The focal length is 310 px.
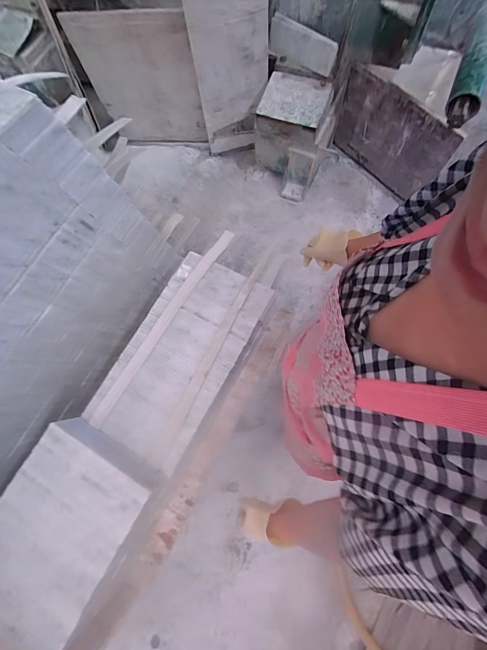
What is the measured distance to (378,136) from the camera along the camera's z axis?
1.457m

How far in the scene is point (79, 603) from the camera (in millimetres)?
658

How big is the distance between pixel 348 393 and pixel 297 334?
1.101m

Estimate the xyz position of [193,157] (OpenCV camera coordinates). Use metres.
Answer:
(-0.283, -0.952, 1.766)

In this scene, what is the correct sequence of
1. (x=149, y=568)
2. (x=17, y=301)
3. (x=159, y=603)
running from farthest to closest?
(x=159, y=603) > (x=149, y=568) > (x=17, y=301)

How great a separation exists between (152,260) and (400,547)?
3.296ft

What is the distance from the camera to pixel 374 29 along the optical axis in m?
1.217

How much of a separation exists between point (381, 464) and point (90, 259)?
797 mm

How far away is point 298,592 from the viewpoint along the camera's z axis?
109.7 centimetres

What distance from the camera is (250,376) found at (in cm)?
104.2

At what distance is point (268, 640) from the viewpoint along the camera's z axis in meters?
1.054

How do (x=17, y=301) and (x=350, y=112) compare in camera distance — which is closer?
(x=17, y=301)

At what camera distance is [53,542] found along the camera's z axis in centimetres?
69.4

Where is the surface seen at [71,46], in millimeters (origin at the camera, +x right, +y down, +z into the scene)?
(-728, -1174, 1309)

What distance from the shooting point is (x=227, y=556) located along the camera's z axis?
113.7 centimetres

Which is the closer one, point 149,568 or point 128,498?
point 128,498

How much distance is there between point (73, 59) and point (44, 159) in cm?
121.4

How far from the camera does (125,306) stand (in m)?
1.032

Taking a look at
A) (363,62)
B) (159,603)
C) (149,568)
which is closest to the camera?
(149,568)

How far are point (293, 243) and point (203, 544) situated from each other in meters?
1.337

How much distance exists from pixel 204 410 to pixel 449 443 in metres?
0.730

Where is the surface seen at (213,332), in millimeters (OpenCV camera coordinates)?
(-87, 23, 906)

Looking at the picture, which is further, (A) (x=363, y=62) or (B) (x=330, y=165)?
(B) (x=330, y=165)
